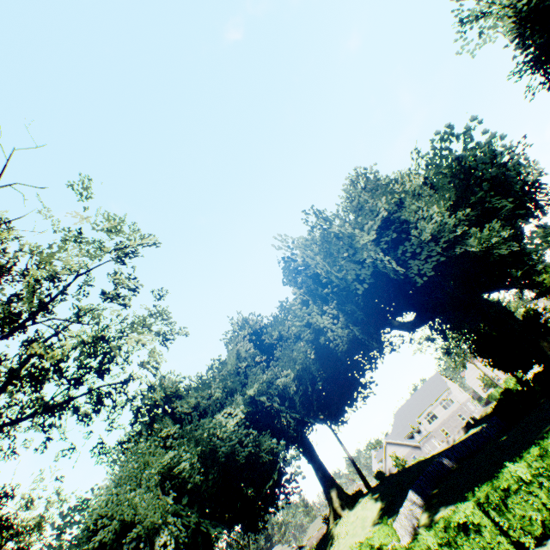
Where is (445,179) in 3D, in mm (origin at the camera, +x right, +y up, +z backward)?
(12319, 6920, -19859)

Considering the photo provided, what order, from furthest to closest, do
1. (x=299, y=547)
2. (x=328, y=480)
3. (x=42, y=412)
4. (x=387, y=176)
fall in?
(x=299, y=547) > (x=328, y=480) > (x=387, y=176) > (x=42, y=412)

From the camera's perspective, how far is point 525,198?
19.3 m

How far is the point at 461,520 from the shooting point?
1011 centimetres

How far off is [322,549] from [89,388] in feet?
116

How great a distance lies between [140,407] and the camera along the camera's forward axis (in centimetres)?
1516

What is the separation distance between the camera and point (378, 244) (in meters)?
18.6

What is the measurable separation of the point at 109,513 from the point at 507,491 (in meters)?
26.7

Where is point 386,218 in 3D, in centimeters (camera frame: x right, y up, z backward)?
(724, 366, -1789)

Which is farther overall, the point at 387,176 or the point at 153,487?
the point at 387,176

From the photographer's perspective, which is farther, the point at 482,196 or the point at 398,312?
the point at 398,312

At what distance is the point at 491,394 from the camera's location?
75.3 meters

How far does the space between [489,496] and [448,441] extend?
177 ft

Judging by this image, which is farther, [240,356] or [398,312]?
[240,356]

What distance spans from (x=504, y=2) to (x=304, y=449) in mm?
49248

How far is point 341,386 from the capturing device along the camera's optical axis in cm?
3856

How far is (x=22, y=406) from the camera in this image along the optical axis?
14039mm

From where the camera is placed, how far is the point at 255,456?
26.3m

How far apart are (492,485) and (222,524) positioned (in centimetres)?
2695

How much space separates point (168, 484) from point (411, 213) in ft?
109

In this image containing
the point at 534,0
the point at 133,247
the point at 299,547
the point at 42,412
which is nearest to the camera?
the point at 42,412

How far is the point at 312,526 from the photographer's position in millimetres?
78438

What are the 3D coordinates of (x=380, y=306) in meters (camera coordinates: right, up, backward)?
(9.22, -2.75, -24.09)
